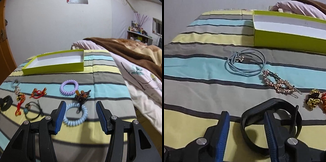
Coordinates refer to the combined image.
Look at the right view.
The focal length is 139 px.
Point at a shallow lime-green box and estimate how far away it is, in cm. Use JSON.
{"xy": [304, 39], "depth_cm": 23.7}
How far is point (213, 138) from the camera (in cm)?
7.9
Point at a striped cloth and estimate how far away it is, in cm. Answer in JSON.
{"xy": [185, 86], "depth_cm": 17.5}
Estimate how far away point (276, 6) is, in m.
0.712
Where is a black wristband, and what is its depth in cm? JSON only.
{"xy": [258, 109], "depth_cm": 13.9}
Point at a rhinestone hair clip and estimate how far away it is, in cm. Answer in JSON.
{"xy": [277, 84], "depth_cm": 18.3}
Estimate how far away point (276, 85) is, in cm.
18.2
